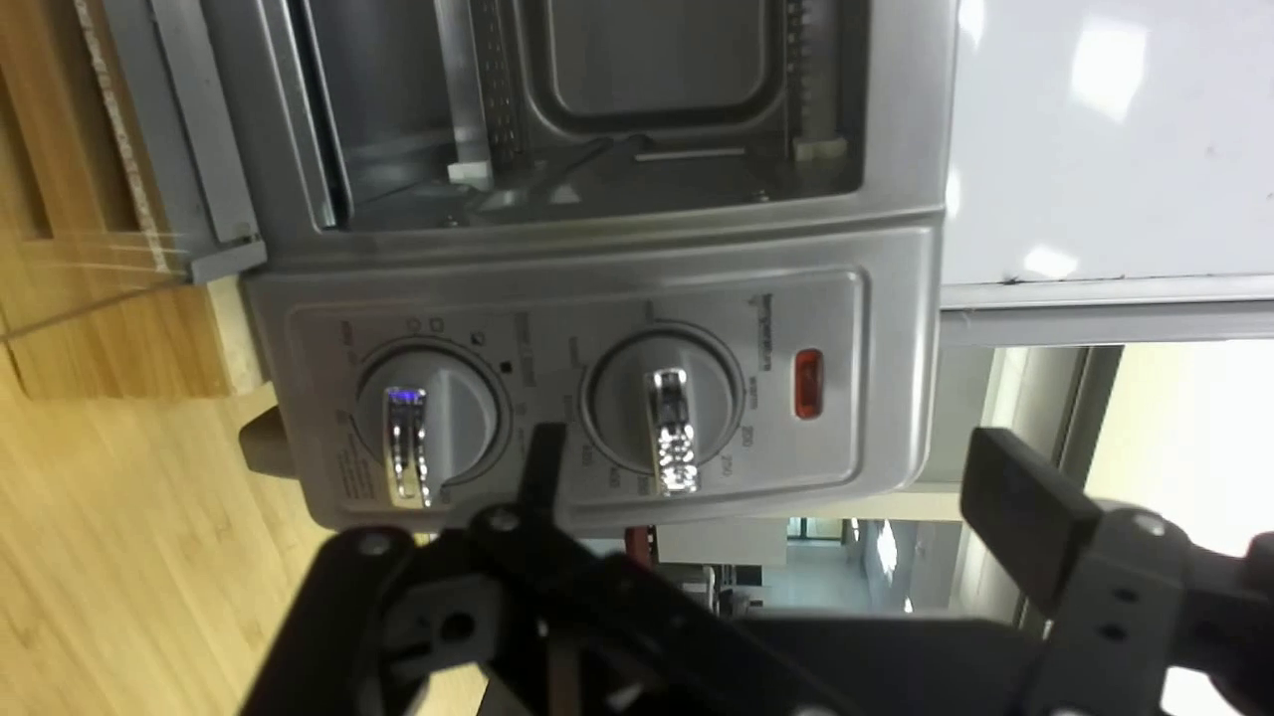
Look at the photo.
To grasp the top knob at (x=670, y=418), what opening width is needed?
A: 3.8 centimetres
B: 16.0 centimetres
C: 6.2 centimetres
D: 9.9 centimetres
A
